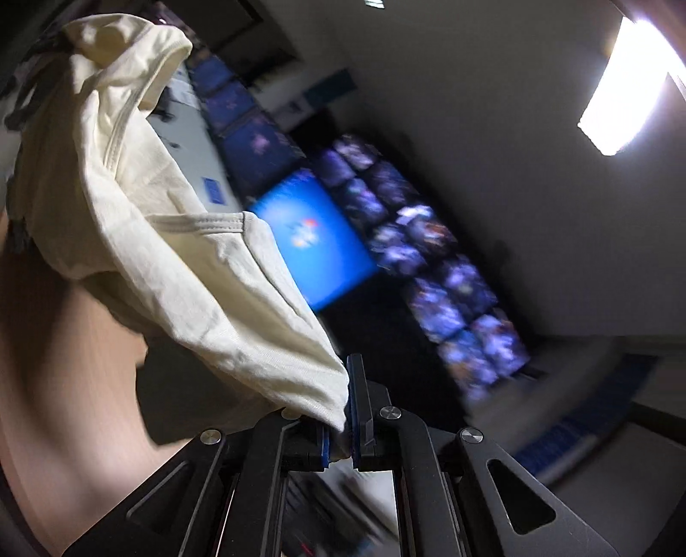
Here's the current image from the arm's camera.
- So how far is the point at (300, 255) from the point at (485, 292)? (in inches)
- 139.6 in.
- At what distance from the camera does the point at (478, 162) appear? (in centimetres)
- 250.8 cm.
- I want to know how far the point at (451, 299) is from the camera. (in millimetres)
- 3658 mm.
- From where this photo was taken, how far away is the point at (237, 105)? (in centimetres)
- 107.1 cm.
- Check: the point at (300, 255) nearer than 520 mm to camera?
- No.
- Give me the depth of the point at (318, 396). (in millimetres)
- 78 mm.
